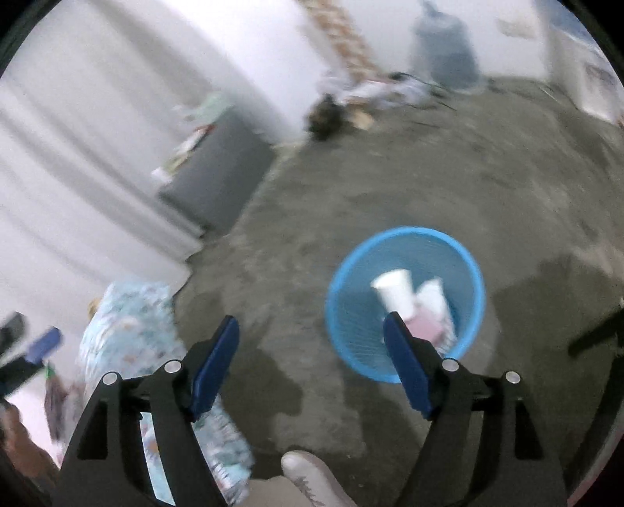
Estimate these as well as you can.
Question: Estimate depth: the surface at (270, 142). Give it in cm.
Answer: 130.9

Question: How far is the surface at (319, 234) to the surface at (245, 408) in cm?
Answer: 61.4

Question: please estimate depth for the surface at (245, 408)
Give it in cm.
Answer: 61.1

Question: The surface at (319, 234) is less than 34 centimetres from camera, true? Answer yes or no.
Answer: no

